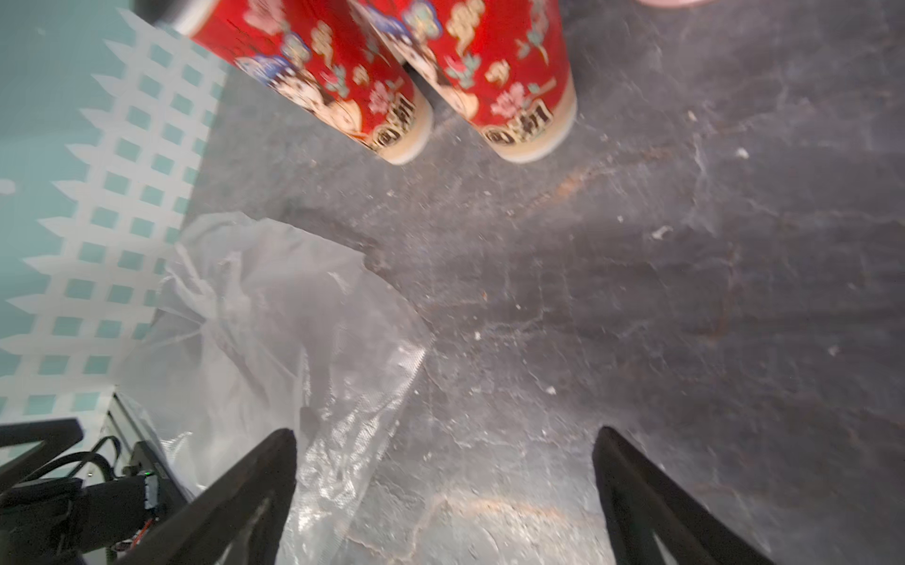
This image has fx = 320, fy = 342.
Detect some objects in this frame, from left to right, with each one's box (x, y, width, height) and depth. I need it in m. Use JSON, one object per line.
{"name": "red floral paper cup", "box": [162, 0, 271, 164], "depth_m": 0.188}
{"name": "red floral paper cup", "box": [351, 0, 226, 162], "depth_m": 0.144}

